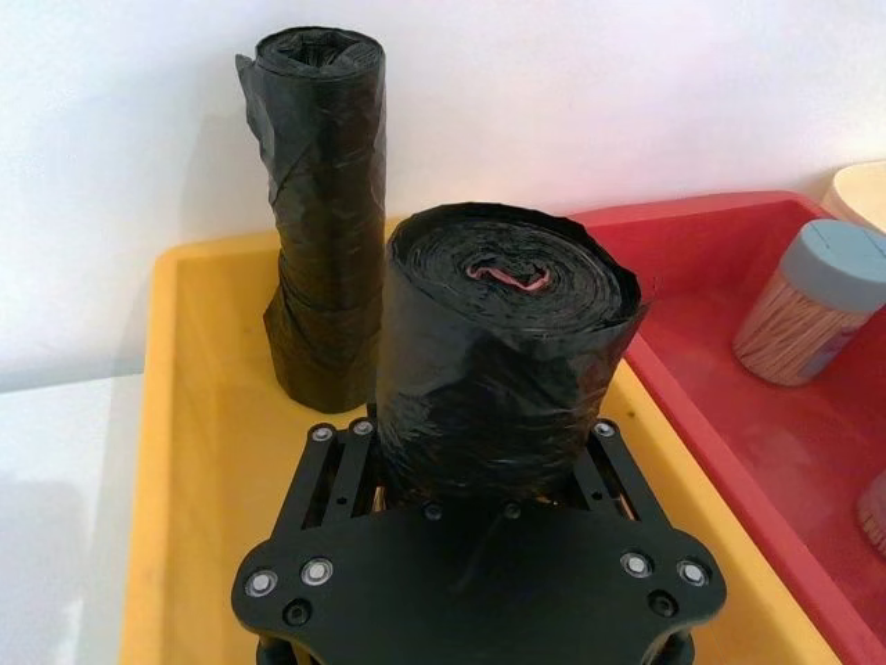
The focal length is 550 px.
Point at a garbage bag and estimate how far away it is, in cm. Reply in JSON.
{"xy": [312, 83], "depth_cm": 17.6}
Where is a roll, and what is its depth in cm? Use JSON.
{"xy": [512, 317], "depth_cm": 9.9}
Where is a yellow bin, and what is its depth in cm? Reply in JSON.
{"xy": [223, 432], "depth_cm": 26.1}
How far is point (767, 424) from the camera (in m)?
0.302
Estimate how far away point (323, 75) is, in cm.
17.6
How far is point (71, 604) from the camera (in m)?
0.209
